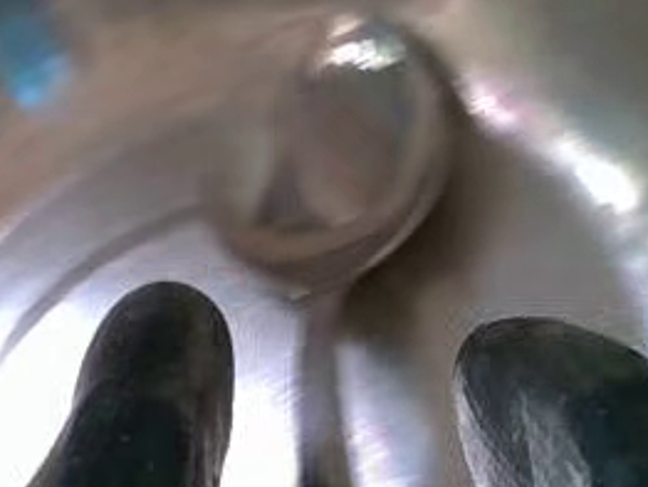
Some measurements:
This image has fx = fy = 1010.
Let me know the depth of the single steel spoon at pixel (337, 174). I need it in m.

That's 0.172 m.

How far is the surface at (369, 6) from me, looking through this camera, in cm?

Looks like 16.8 cm.

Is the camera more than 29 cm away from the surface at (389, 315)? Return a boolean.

False

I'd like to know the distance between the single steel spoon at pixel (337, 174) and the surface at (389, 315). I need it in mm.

Close to 27 mm.

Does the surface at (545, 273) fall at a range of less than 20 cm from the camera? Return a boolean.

True

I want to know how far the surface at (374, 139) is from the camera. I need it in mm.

The depth is 164 mm.

